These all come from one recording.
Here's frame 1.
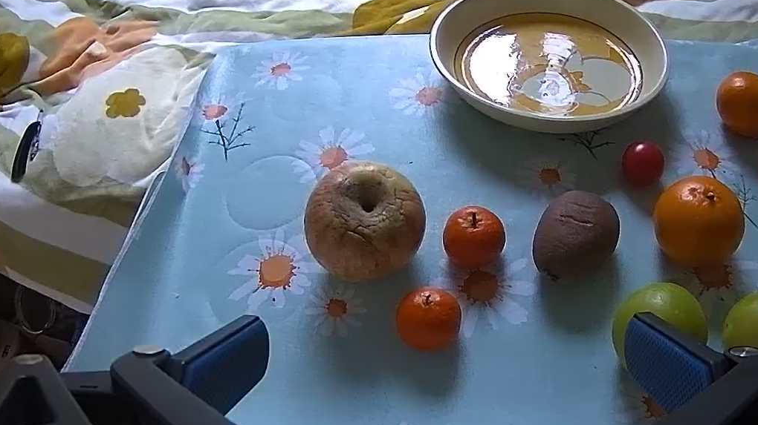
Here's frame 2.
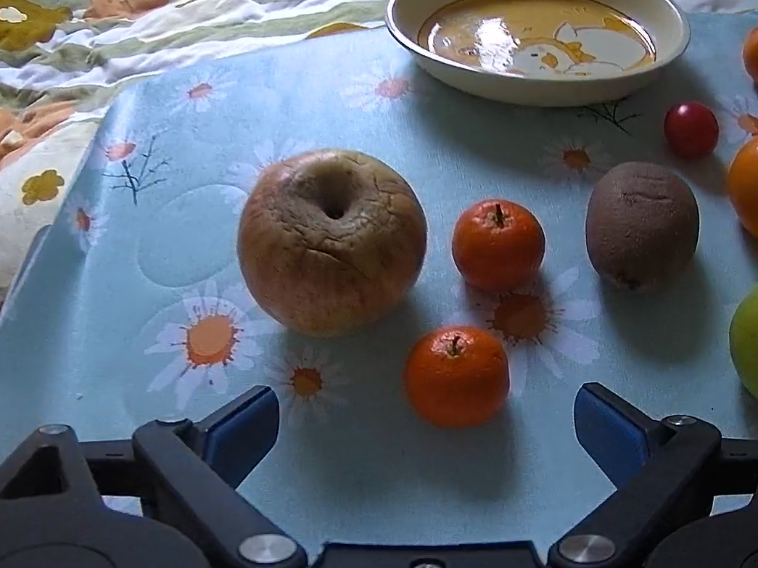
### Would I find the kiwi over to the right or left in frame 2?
right

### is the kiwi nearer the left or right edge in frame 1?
right

